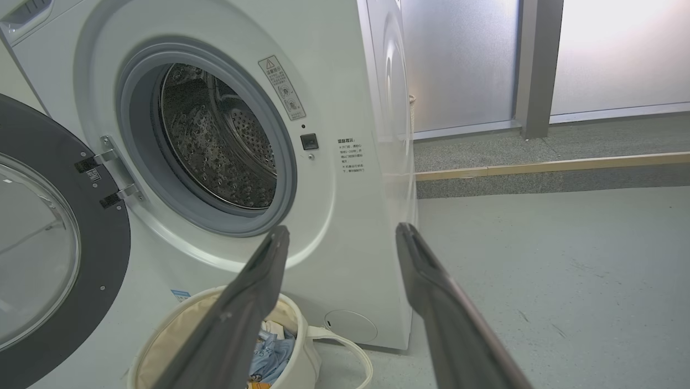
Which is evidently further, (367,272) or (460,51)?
(460,51)

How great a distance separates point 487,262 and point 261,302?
788 mm

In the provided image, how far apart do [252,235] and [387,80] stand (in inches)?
14.09

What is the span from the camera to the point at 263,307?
3.14 inches

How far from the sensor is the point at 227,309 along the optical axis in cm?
6.9

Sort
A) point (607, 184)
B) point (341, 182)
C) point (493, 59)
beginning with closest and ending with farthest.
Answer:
point (341, 182) < point (607, 184) < point (493, 59)

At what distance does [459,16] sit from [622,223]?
2.844 feet

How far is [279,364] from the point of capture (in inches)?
17.07

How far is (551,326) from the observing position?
0.55 m

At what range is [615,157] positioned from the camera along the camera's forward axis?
830 mm

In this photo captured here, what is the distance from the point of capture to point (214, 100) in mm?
714

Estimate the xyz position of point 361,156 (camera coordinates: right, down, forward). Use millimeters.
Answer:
(21, -48, 349)

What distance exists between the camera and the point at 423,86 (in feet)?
3.79

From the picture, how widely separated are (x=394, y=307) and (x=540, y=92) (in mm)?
991

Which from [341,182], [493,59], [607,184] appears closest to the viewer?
[341,182]

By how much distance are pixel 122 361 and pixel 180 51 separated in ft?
2.56

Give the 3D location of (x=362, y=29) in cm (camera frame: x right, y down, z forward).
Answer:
(1.8, -17.2, 28.2)

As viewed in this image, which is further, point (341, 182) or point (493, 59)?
point (493, 59)

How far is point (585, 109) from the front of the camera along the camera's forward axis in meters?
1.05

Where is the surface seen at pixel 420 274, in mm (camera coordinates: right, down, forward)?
(22, 23, 81)

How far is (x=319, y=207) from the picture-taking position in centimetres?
42.9

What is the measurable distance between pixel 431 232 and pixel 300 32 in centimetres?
73.7
